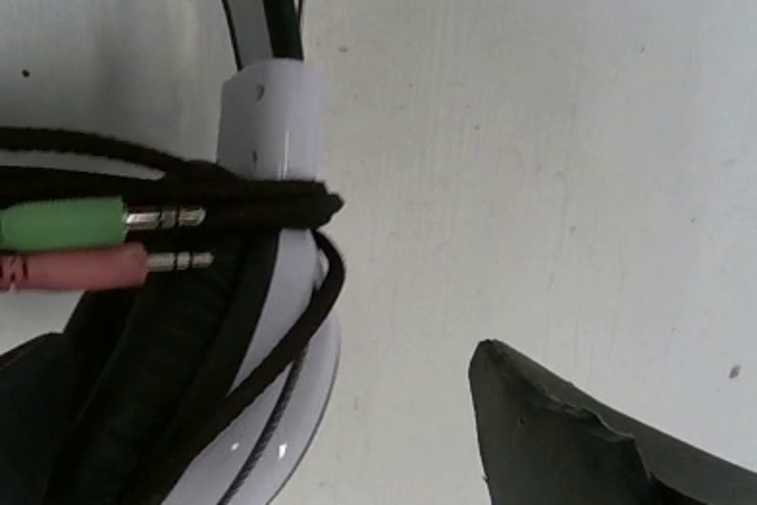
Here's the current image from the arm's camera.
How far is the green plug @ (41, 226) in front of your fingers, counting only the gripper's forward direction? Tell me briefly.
About 1.4 cm.
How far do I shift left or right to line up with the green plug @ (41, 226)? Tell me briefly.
4.2 cm left, roughly.
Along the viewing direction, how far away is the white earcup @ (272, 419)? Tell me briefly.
About 16.2 cm.
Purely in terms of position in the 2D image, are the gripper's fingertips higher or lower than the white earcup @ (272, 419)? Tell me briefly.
In the 2D image, the gripper's fingertips appear higher than the white earcup @ (272, 419).
